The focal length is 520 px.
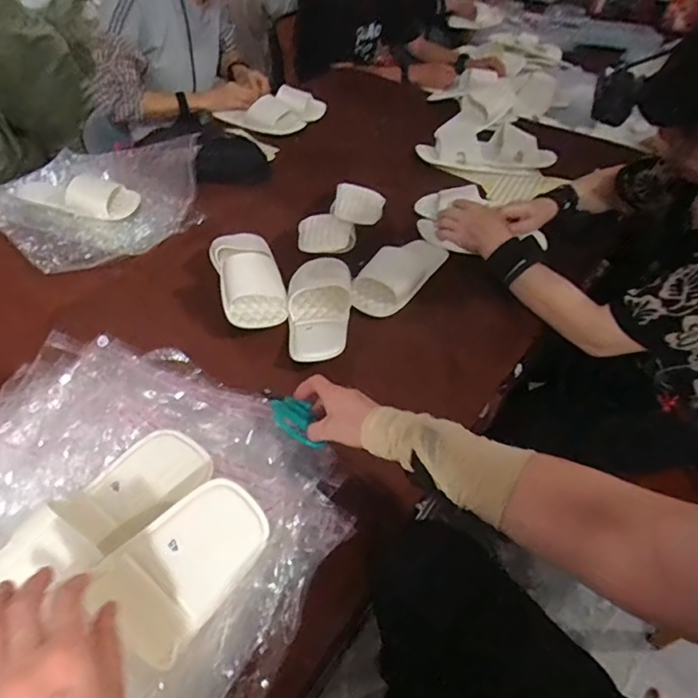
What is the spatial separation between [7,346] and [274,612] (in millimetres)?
556

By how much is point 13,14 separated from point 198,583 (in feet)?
8.174

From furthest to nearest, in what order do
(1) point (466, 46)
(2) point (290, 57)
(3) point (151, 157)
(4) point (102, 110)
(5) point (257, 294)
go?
(1) point (466, 46), (2) point (290, 57), (4) point (102, 110), (3) point (151, 157), (5) point (257, 294)

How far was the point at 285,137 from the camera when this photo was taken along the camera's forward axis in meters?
1.300

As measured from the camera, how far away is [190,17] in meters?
1.285

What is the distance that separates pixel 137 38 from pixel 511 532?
1362 millimetres

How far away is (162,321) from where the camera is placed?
2.642 feet

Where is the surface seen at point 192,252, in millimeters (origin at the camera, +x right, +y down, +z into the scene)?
(-265, -163, 876)

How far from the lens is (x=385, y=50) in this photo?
7.639 feet

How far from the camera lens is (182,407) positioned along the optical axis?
25.00 inches

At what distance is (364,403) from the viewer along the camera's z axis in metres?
0.563

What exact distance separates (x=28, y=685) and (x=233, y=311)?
535mm

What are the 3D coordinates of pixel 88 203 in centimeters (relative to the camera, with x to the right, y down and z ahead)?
(-48.1, -26.8, 95.3)

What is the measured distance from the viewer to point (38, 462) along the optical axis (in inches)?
20.72

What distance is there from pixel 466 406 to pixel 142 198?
72.1 cm

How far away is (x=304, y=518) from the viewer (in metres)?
0.531

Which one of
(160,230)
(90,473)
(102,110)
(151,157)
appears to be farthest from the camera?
(102,110)

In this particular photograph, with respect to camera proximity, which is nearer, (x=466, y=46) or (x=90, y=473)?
(x=90, y=473)

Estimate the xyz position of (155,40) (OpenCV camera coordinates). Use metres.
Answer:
(-0.467, -0.746, 1.249)

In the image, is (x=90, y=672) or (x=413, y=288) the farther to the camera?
(x=413, y=288)

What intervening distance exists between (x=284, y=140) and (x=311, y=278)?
0.639 m

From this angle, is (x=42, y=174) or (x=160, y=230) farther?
(x=42, y=174)

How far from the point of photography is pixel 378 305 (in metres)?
0.819
